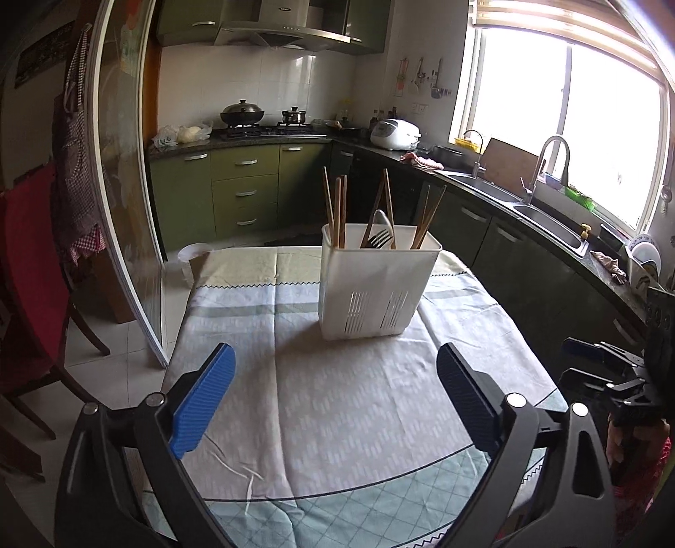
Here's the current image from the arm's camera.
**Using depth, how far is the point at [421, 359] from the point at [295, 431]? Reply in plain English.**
Around 20.8 cm, point to point.

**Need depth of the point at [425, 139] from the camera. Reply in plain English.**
Close to 163.7 cm.

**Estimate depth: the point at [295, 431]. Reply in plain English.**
About 25.6 cm.

